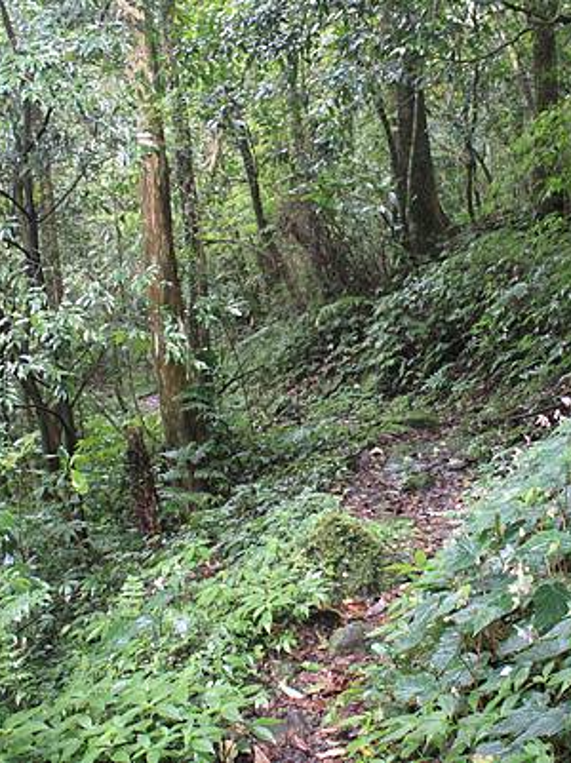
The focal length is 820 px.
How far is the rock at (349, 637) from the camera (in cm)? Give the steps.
Edge pixels: (330, 647), (369, 628)
True size ~ 23.5 cm
Size in pixels = sqrt((369 - 330)**2 + (647 - 628)**2) = 43 px
Depth = focal length * true size / size in pixels = 820 * 23.5 / 43 = 448.1 cm
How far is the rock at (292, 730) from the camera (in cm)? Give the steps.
Edge pixels: (297, 709), (297, 748)
True size ~ 17.4 cm
Size in pixels = 748 - 709 = 39 px
Depth = focal length * true size / size in pixels = 820 * 17.4 / 39 = 365.8 cm
